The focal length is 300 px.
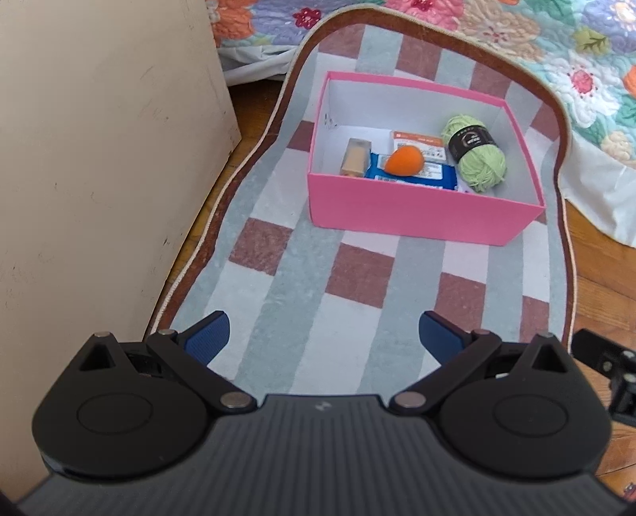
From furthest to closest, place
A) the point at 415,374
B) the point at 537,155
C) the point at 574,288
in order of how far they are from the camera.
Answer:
the point at 537,155, the point at 574,288, the point at 415,374

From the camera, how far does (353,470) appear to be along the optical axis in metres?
0.041

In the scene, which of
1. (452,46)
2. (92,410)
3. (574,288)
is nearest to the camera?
(92,410)

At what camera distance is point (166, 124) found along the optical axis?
0.278 m

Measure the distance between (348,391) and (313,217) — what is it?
212mm

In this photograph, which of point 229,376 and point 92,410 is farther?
point 229,376

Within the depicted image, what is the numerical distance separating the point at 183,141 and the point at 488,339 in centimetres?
36.0

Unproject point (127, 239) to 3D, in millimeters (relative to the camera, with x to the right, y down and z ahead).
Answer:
(-205, -6, 266)

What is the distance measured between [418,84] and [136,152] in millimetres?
377

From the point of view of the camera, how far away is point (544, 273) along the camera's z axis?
35.4 cm

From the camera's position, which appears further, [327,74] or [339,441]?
[327,74]

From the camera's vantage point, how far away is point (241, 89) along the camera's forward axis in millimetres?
519

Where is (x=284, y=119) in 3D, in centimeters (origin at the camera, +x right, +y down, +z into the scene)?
(-6.3, -21.8, 47.8)

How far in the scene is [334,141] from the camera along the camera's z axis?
17.78 inches

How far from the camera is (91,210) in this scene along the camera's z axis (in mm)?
208

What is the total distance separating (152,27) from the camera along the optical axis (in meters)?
0.196

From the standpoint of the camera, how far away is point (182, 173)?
337 mm

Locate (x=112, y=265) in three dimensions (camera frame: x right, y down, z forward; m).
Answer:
(-0.214, 0.020, 0.250)

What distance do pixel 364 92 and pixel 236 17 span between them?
229mm

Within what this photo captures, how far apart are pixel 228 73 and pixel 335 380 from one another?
485 millimetres

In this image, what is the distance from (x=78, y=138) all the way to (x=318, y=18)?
391mm

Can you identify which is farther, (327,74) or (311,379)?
(327,74)

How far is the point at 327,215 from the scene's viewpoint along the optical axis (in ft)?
1.166
